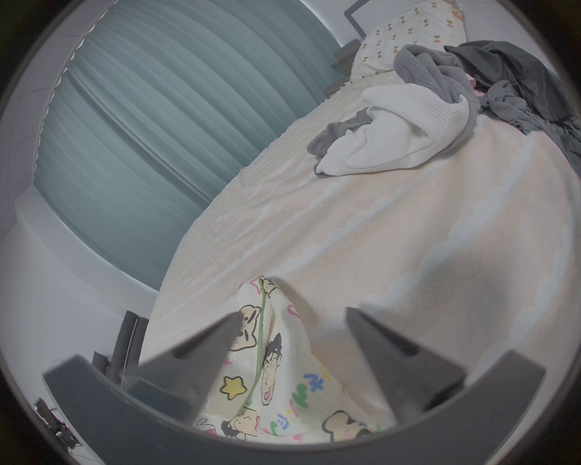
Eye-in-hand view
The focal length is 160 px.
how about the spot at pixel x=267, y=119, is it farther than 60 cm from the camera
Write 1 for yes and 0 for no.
1
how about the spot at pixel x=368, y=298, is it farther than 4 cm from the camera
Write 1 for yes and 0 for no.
1
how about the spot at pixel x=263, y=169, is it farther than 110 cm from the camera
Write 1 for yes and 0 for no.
0
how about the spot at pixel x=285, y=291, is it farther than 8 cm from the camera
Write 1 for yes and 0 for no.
1
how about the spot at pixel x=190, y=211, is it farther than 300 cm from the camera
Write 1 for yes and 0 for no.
0
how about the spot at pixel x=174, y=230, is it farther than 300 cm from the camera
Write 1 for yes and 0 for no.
0
